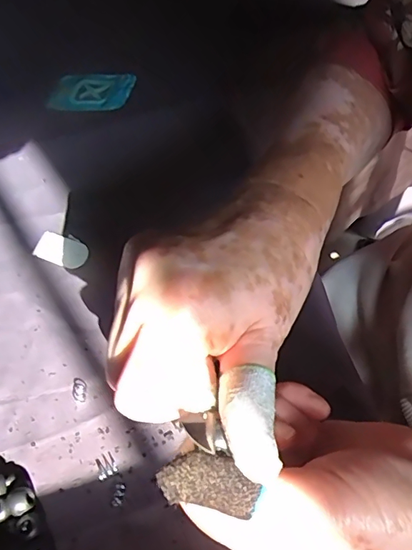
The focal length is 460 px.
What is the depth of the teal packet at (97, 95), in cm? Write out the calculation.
Opposite edges: (51, 93), (132, 92)
Physical span: about 8.9 cm
Span in the image = sqrt((132 - 51)^2 + (93 - 92)^2) = 81 px
Depth = focal length * physical span / span in the image = 460 * 8.9 / 81 = 50.5 cm
